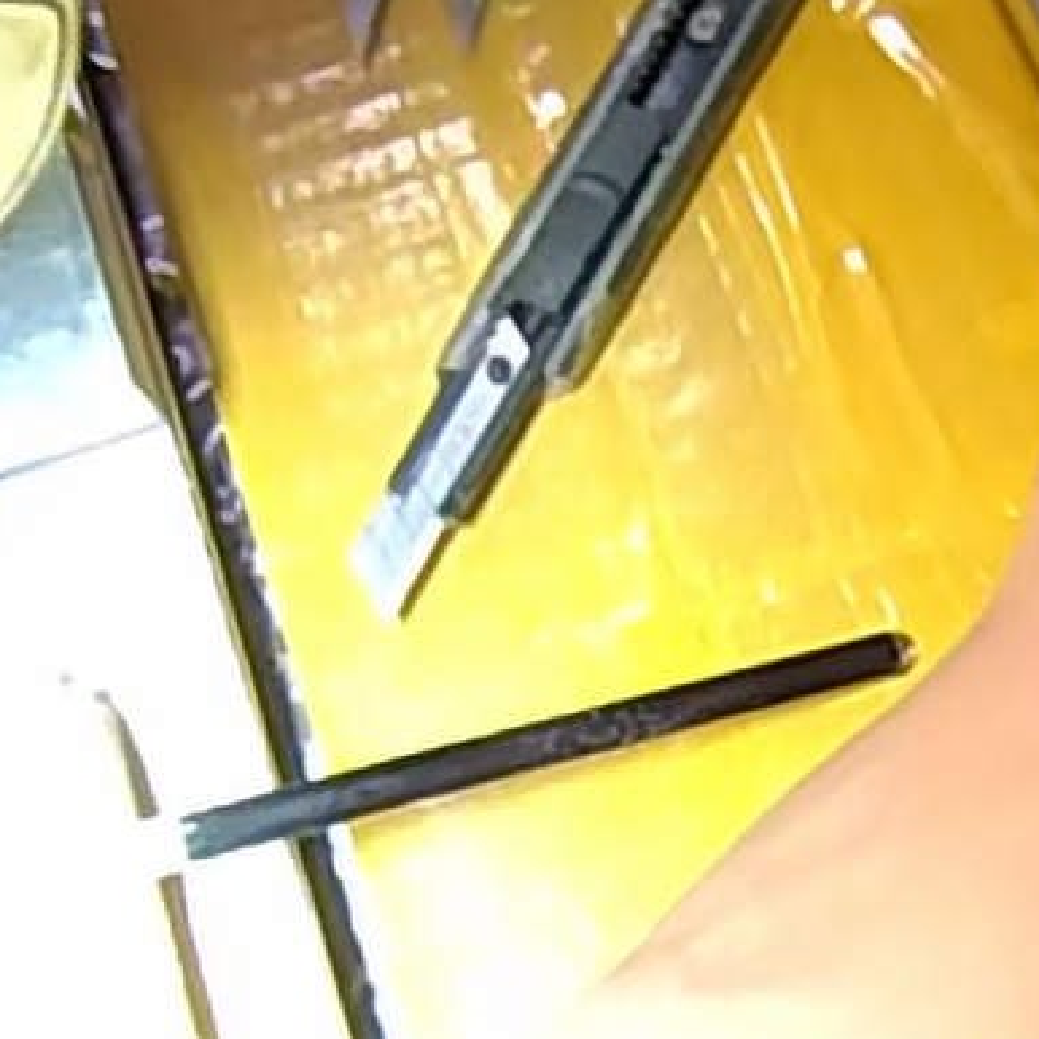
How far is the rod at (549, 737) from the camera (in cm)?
24.4
